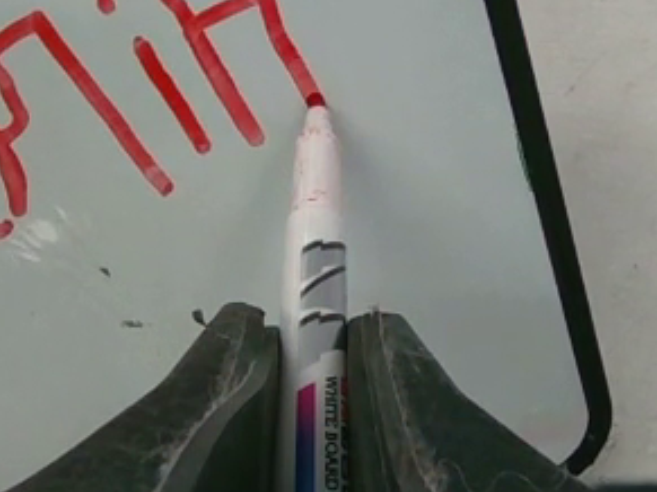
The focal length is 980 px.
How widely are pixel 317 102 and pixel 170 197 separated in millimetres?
34

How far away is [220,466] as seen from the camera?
86mm

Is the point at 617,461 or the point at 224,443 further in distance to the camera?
the point at 617,461

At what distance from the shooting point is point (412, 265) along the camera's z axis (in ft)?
0.664

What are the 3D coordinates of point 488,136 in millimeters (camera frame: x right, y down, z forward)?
(31, -21, 189)

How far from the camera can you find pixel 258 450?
0.347 ft

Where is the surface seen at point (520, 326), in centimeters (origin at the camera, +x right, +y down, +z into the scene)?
(4.2, 1.7, 21.3)

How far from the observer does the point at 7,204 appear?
186 mm

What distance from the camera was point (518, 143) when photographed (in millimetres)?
191

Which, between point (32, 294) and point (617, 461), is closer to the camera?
point (32, 294)

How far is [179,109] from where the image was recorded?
0.180m

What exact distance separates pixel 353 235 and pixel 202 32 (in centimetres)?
5.1

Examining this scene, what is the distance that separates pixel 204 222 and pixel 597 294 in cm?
12.8

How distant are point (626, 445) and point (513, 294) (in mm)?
75

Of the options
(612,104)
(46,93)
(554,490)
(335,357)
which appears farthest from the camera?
(612,104)

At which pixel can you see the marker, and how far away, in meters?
(308, 244), 0.152 meters

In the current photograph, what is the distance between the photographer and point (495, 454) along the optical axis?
0.288 ft

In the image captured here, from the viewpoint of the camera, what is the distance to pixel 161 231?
7.56 inches
